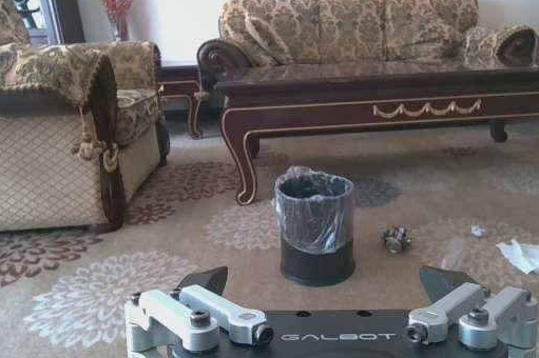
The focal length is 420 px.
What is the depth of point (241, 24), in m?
2.787
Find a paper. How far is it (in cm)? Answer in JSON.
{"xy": [530, 258], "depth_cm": 123.3}
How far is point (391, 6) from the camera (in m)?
3.265
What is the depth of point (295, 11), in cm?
318.5
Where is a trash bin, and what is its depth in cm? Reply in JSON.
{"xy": [314, 200], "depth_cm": 108.5}
